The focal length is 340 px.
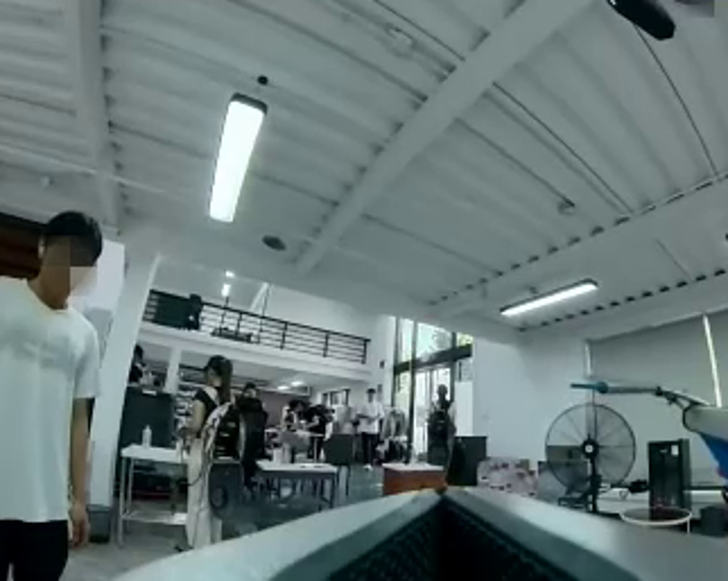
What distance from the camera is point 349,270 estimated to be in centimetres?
397.0

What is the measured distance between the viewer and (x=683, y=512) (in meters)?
1.704

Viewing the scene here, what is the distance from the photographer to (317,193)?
274.3 cm

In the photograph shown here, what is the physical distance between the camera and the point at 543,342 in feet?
15.082

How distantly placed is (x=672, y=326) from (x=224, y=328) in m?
7.033

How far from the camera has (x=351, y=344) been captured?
6.465 metres

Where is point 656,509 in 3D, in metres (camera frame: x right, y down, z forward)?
(2.519, 1.914, 1.936)

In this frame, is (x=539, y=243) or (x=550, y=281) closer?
(x=539, y=243)

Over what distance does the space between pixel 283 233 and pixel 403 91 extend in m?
1.952

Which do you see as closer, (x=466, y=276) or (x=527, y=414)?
(x=466, y=276)

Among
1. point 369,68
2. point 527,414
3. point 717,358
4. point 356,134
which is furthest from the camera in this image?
point 527,414

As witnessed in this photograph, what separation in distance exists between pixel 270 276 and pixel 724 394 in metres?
5.458

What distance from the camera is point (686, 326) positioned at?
3.094 metres

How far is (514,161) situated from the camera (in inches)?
82.55

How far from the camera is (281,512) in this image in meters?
3.042

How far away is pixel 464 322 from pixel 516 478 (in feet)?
7.556

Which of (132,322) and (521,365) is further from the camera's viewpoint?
(521,365)

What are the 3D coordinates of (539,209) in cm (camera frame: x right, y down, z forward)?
(137.3, -68.3, 247.8)

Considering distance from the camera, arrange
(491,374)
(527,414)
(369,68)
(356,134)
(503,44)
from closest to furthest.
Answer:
(503,44), (369,68), (356,134), (527,414), (491,374)

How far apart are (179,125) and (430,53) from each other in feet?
5.569

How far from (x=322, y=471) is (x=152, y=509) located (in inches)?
63.56

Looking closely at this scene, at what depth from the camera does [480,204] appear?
8.428 ft

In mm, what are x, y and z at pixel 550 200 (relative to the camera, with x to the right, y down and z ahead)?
(1401, -729, 2347)
